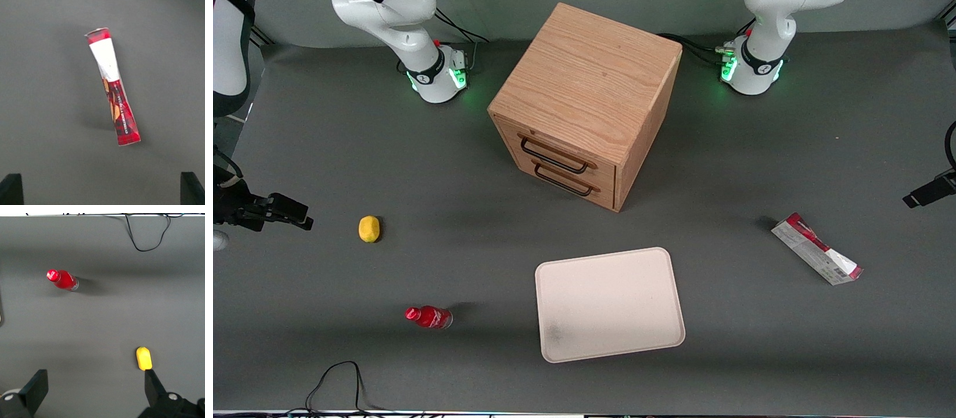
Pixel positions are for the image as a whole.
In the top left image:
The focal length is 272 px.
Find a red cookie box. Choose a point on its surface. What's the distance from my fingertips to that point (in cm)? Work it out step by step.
Where the fingertips would meet: at (99, 175), depth ≈ 16.3 cm
Red cookie box: at (114, 88), depth ≈ 47.7 cm
Forward = object depth - fingertip depth = 47.7 - 16.3 = 31.4 cm
Right of the fingertips ≈ 0.3 cm
Down from the fingertips ≈ -5.2 cm
Total distance = sqrt(forward^2 + right^2 + down^2) = sqrt(31.4^2 + 0.3^2 + (-5.2)^2) = 31.8 cm
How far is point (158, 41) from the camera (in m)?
0.571
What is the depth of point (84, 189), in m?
0.615
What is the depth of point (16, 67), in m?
0.580
